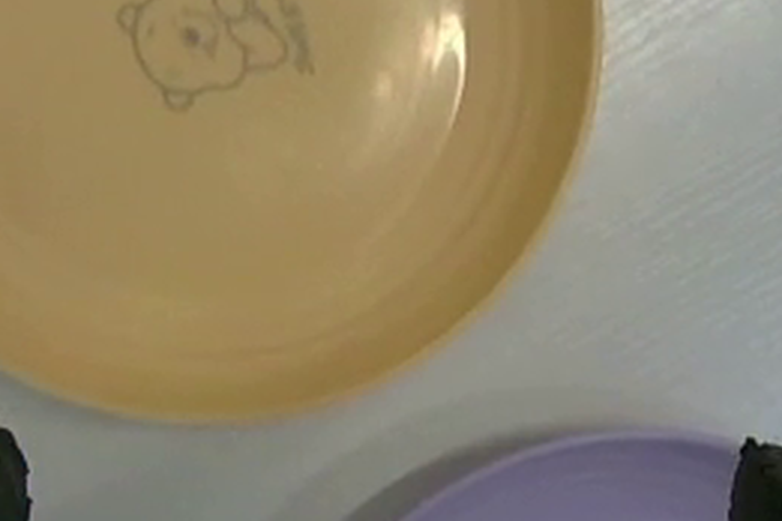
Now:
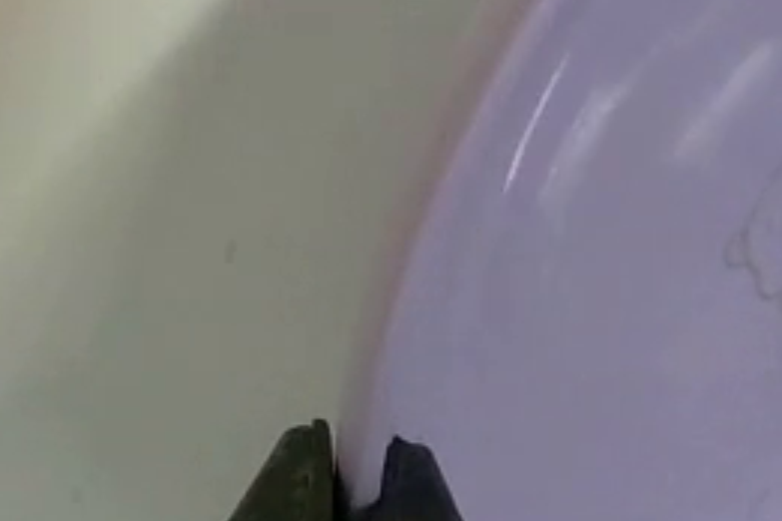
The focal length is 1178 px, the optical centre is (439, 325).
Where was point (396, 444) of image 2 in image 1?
on the gripper
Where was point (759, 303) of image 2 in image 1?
out of view
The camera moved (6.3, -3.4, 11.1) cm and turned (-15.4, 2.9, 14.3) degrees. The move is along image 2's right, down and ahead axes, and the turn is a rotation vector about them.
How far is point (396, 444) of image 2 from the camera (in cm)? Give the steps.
In image 1: it moves with the camera, so can't triangulate
Estimated depth ≈ 13.6 cm
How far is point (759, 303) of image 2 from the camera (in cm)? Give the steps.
In image 1: out of view, so can't triangulate
Estimated depth ≈ 19.0 cm
